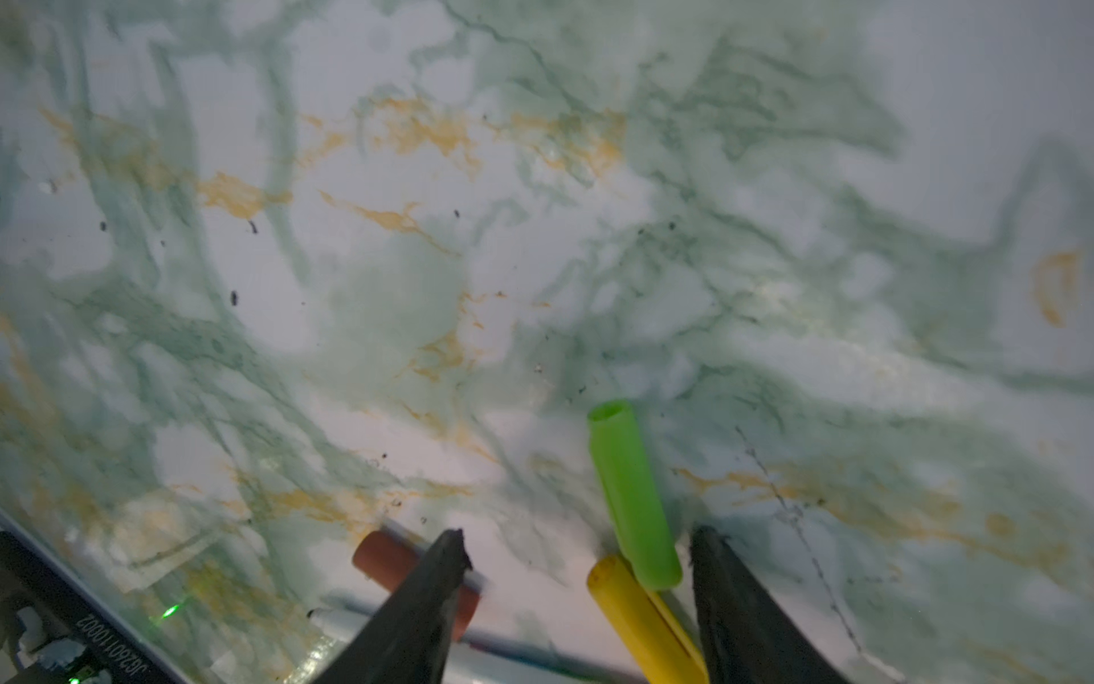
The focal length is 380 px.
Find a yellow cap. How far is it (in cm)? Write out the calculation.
Location: (640, 622)
Opposite edges: (623, 643), (669, 611)
Apparent size = sqrt((669 - 623)**2 + (643 - 611)**2) = 56 px
Real size ~ 1.4 cm
Distance from the camera = focal length * real size / apparent size = 380 * 1.4 / 56 = 9.5 cm
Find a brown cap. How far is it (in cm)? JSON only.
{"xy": [388, 563], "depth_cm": 12.0}
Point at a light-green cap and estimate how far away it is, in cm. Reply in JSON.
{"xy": [630, 497], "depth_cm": 8.9}
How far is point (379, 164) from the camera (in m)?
0.096
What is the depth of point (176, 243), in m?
0.123
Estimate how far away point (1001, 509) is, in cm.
7.6
